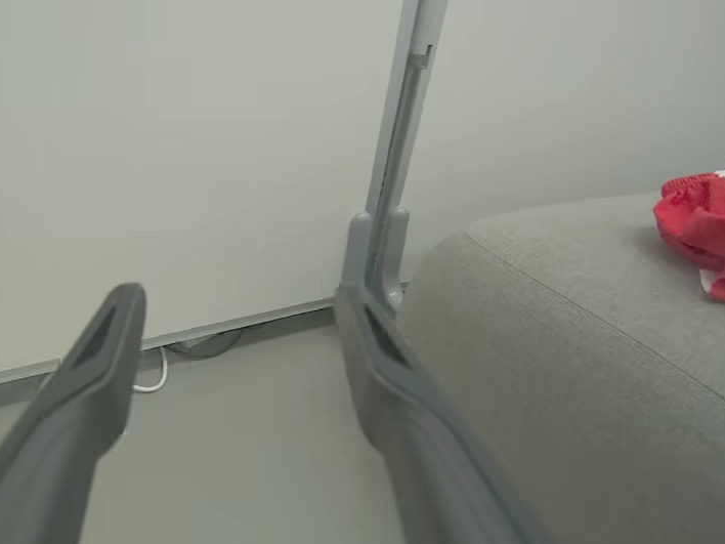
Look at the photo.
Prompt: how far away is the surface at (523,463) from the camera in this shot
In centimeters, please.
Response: 52.4 cm

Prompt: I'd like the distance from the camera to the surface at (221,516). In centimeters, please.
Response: 60.3 cm

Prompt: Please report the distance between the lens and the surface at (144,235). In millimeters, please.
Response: 648 mm

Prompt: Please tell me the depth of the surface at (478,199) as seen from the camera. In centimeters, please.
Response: 101.1 cm

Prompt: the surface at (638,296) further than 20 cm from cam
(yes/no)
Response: yes

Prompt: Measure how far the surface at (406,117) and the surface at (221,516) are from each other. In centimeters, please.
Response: 63.8 cm

